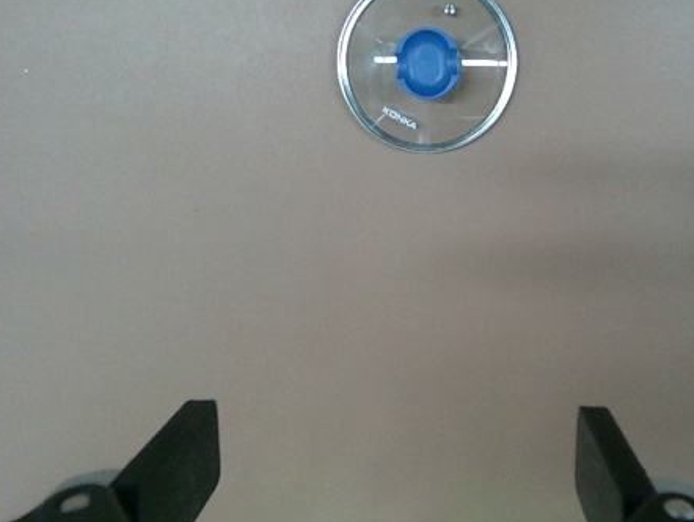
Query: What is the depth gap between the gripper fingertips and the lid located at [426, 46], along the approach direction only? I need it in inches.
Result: Approx. 15.4 in.
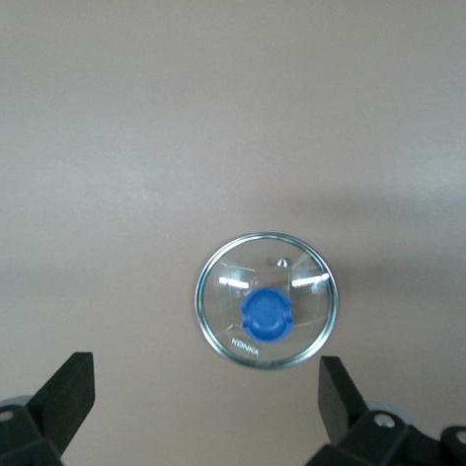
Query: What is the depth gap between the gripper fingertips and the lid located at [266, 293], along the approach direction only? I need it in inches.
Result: Approx. 10.1 in.
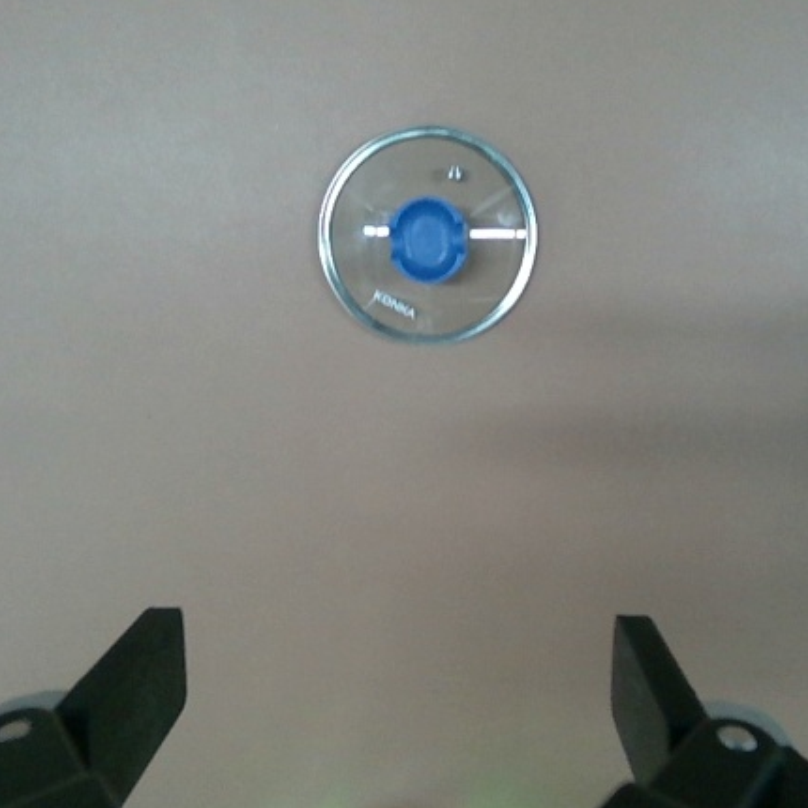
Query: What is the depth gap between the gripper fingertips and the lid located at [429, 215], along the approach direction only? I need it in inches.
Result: Approx. 15.0 in.
